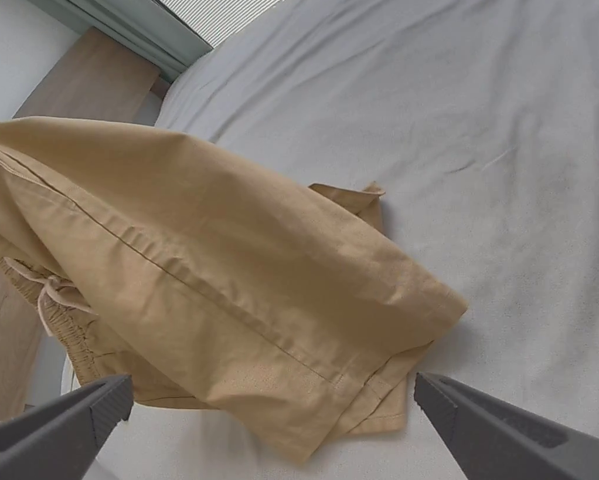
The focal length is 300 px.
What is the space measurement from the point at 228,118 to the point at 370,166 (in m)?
0.44

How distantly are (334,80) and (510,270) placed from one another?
0.41m

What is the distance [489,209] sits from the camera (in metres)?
0.26

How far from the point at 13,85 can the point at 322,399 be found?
54.96 inches

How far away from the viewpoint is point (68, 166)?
20.3 centimetres

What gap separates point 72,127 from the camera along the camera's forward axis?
19.4cm

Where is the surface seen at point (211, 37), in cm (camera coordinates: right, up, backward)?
(-38.8, 92.1, -118.4)

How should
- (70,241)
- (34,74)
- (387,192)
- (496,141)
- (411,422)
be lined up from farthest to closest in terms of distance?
(34,74) → (387,192) → (496,141) → (411,422) → (70,241)

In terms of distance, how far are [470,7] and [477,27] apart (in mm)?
61

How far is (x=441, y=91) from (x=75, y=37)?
5.015 feet

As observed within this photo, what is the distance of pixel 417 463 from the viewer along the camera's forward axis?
210 mm

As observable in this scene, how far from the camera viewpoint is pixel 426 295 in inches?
8.60

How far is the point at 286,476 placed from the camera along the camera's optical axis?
267 millimetres

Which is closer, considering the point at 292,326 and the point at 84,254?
the point at 84,254

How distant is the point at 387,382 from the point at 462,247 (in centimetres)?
13.6

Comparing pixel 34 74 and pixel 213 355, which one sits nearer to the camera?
pixel 213 355

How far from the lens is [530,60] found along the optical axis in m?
0.27

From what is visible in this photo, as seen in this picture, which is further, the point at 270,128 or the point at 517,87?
the point at 270,128

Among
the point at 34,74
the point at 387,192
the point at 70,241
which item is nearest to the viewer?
the point at 70,241

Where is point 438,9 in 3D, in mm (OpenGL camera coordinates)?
(235, 371, -400)

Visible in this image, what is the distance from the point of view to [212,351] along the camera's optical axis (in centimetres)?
23.3

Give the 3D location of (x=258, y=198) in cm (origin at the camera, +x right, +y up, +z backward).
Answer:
(-3.0, 3.1, -21.9)

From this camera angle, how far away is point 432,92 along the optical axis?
347 mm
